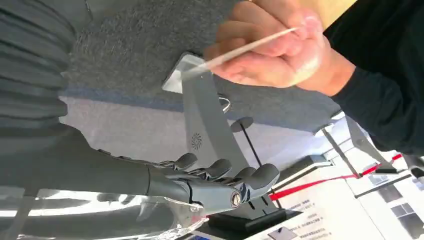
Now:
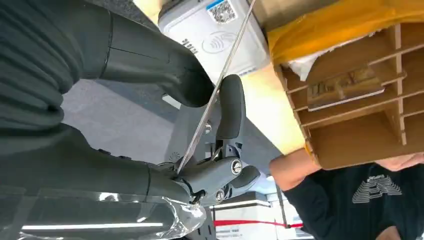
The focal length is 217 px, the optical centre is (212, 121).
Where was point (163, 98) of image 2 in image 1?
[163, 88]
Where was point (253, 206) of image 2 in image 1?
[313, 170]
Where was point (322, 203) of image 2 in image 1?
[391, 93]
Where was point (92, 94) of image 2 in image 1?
[95, 115]
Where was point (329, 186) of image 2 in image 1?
[391, 69]
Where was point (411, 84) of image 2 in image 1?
out of view
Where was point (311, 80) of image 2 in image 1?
out of view
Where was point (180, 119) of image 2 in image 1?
[186, 99]
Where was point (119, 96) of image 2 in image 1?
[121, 105]
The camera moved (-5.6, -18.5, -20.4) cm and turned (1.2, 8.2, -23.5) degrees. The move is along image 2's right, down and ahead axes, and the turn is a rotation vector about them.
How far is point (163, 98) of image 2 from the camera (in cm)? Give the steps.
Match in image 1: (163, 88)
Lens distortion: small
With the camera's turn undone = (163, 88) rotated by (-1.2, -8.2, 23.5) degrees = (147, 68)
Parallax in y = 68 - 98 = -30 px
Pixels from centre = 68 - 121 = -53 px
Depth = (focal length * move down - pixels from centre * move ahead) / parallax = (217 * (-18.5) - (-53) * (-20.4)) / (-30) = (-4014.5 - 1081.2) / (-30) = -5095.7 / (-30) = 169.9 cm
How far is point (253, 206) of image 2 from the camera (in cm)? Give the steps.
Match in image 1: (313, 170)
Lens distortion: small
With the camera's turn undone = (313, 170) rotated by (-1.2, -8.2, 23.5) degrees = (252, 201)
Parallax in y = 201 - 206 = -5 px, too small to triangulate
Depth ≈ 554.4 cm
